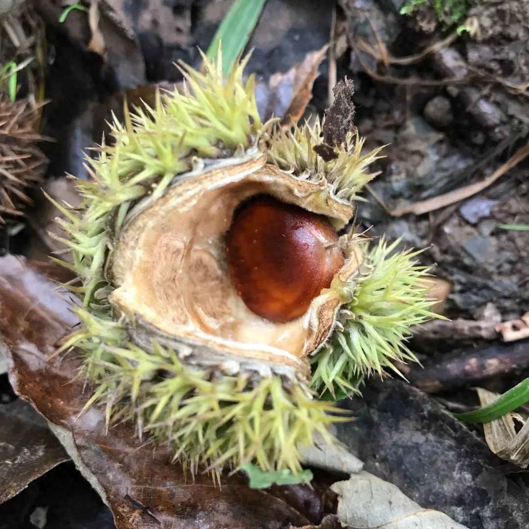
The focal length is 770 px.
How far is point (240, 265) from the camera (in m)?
0.15
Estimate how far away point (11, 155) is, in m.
0.15
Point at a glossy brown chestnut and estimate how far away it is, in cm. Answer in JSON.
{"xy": [281, 257], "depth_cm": 14.5}
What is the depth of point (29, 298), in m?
0.16
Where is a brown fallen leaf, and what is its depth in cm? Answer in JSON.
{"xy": [290, 90], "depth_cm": 17.4}
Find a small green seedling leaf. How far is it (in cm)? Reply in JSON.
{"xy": [274, 477], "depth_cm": 13.4}
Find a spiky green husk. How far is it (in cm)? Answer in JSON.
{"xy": [160, 371], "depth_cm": 12.4}
